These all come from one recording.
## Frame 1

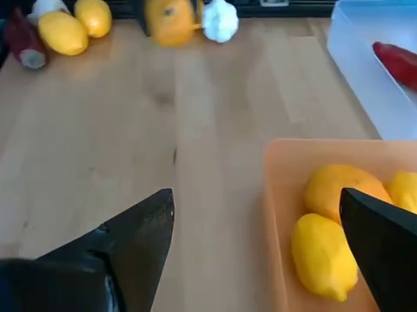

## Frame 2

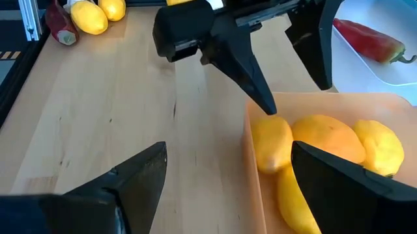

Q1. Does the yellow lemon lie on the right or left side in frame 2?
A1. Left.

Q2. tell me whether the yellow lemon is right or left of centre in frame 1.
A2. Right.

